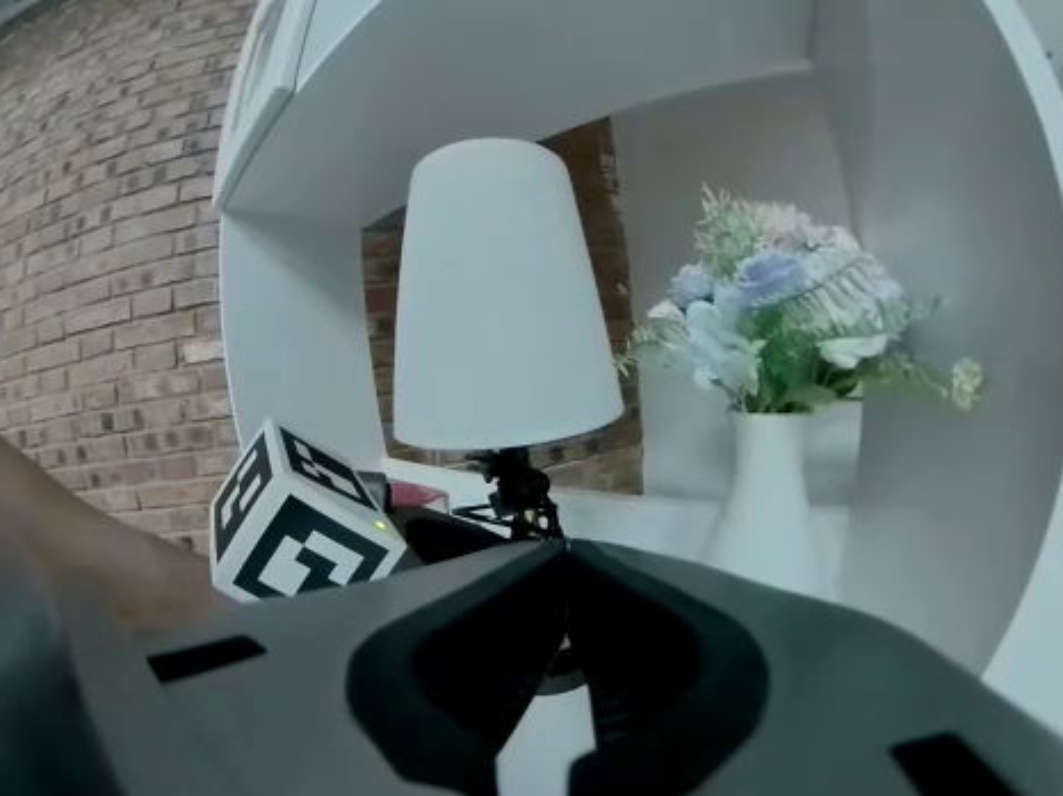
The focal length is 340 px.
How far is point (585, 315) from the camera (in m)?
0.19
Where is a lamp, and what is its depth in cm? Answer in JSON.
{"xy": [502, 302], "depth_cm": 16.6}
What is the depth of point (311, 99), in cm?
20.8
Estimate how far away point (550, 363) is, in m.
0.17
